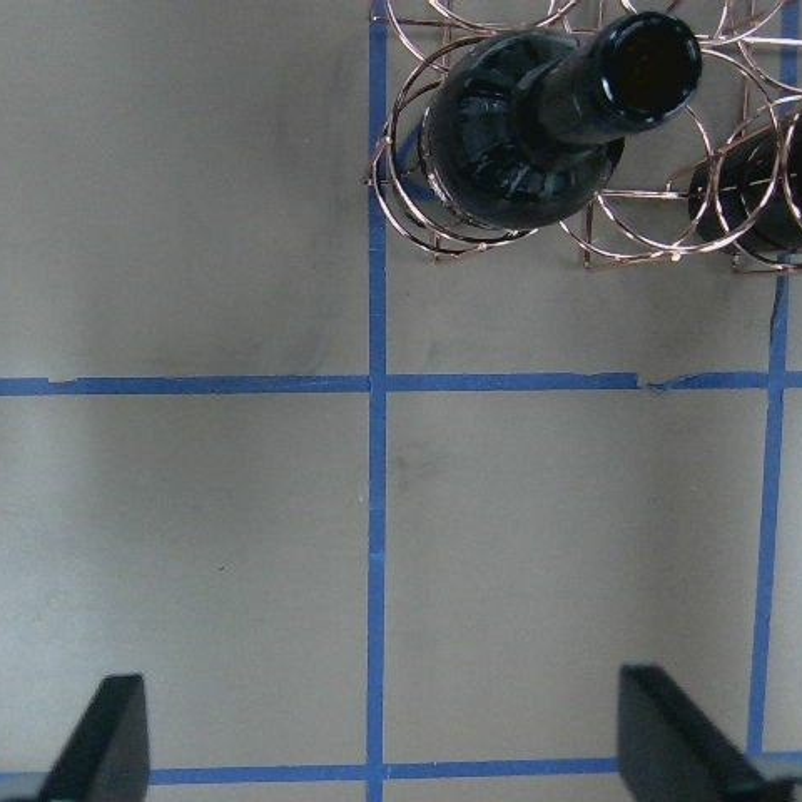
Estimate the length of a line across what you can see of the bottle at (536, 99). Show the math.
Actual size: about 6.5 cm
Edge pixels: (481, 44), (611, 174)
Size in pixels = sqrt((611 - 481)^2 + (174 - 44)^2) = 184 px
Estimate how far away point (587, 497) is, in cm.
46.1
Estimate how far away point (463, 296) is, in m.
0.447
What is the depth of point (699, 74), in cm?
18.9
